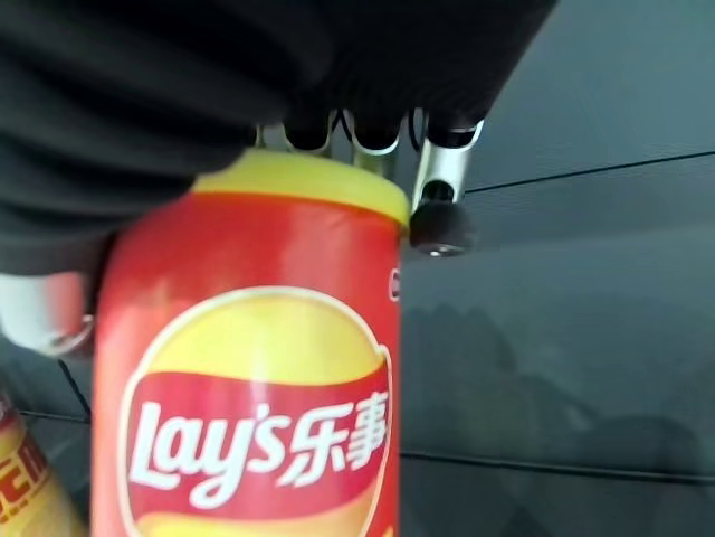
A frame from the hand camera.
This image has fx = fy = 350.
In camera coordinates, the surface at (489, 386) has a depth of 24.6 cm.
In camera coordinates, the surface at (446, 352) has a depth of 24.7 cm.
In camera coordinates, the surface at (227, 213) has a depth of 6.3 cm.
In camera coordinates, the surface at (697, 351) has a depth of 19.1 cm.
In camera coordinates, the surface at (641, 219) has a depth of 17.6 cm.
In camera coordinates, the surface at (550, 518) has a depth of 22.6 cm.
